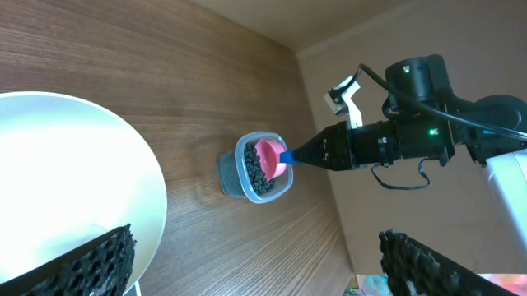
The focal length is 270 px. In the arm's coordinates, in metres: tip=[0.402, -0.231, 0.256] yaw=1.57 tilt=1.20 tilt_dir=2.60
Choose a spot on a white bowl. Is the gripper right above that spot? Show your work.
White bowl: at (83, 182)
Where the gripper would land: (27, 265)
Offset right in the picture ≈ 0.011 m
Offset up in the picture ≈ 0.075 m
Picture right, in the arm's axes = (cos(yaw), sin(yaw)) = (cos(1.57), sin(1.57)) = (0.001, 1.000)
Picture up, in the arm's axes = (-sin(yaw), cos(yaw)) = (-1.000, 0.001)
Move = offset right × picture right + offset up × picture up = 0.011 × (0.001, 1.000) + 0.075 × (-1.000, 0.001) = (-0.075, 0.011) m
Target = tip + move = (0.402, -0.231) + (-0.075, 0.011) = (0.327, -0.220) m
Length of the move = √((-0.075)² + 0.011²) = 0.076 m
Lined up (within 0.02 m)? 0.076 ≥ 0.02, so no
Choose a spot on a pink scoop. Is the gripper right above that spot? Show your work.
Pink scoop: at (269, 148)
Where the gripper would land: (27, 265)
Offset right in the picture ≈ 0.265 m
Offset up in the picture ≈ 0.205 m
Picture right, in the arm's axes = (cos(yaw), sin(yaw)) = (cos(1.57), sin(1.57)) = (0.001, 1.000)
Picture up, in the arm's axes = (-sin(yaw), cos(yaw)) = (-1.000, 0.001)
Move = offset right × picture right + offset up × picture up = 0.265 × (0.001, 1.000) + 0.205 × (-1.000, 0.001) = (-0.205, 0.265) m
Target = tip + move = (0.402, -0.231) + (-0.205, 0.265) = (0.197, 0.034) m
Length of the move = √((-0.205)² + 0.265²) = 0.335 m
Lined up (within 0.02 m)? 0.335 ≥ 0.02, so no
